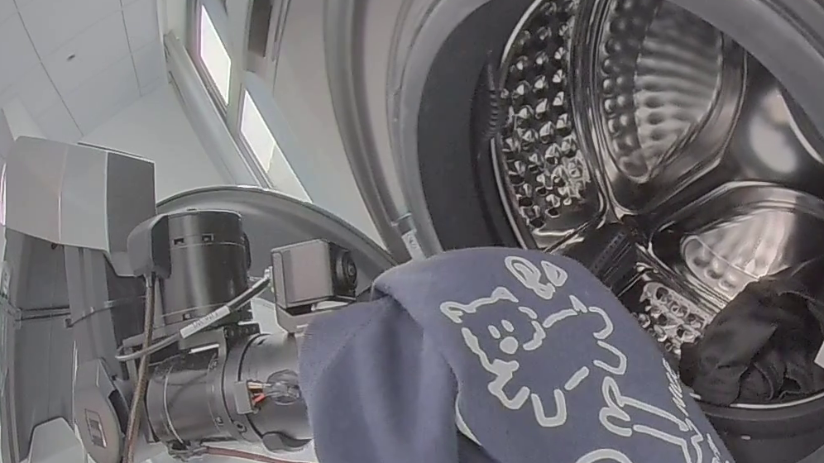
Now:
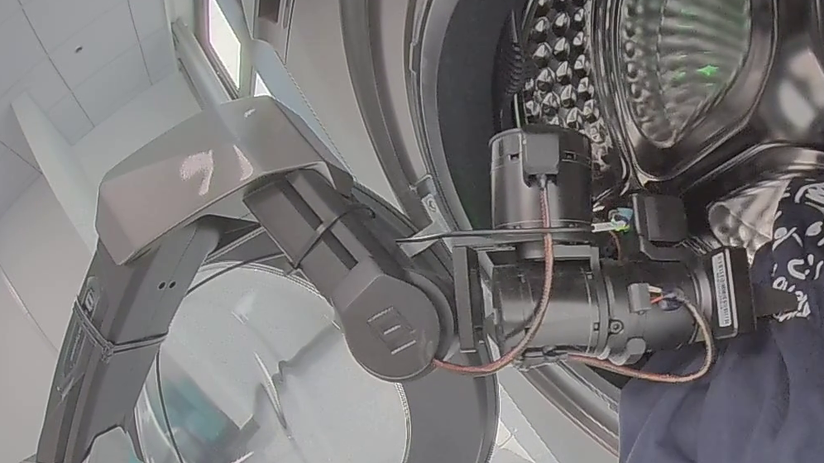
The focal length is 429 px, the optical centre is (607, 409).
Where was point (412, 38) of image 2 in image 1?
[392, 86]
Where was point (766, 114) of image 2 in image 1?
[738, 153]
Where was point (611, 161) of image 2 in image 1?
[589, 195]
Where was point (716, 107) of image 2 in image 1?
[690, 145]
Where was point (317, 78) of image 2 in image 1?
[303, 113]
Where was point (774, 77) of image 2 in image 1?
[745, 118]
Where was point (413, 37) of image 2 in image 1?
[393, 85]
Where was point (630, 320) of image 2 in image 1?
moved
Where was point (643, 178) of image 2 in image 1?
[619, 211]
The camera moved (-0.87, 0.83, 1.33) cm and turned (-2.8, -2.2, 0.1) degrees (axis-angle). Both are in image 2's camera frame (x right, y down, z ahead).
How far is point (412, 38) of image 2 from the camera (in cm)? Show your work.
Match in image 1: (392, 86)
Lens distortion: too large to triangulate
Depth ≈ 17.5 cm
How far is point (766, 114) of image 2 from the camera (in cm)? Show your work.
Match in image 1: (738, 153)
Lens distortion: too large to triangulate
Depth ≈ 34.0 cm
